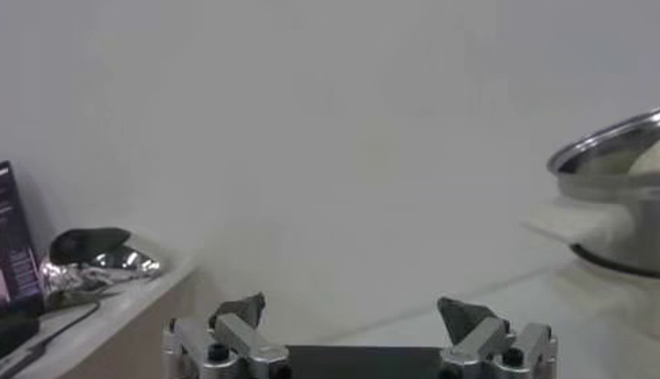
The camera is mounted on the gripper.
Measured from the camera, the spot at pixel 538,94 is 0.67 metres away.
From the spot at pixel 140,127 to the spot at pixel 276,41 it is 0.27 metres.
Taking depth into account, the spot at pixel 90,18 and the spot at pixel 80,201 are 0.31 metres apart.
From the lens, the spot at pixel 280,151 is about 0.73 metres away.
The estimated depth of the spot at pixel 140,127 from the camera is 0.75 metres.
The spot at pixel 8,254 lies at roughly 0.78 metres from the camera.
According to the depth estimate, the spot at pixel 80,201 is 0.79 metres from the camera.
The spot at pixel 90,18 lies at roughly 0.74 metres from the camera.
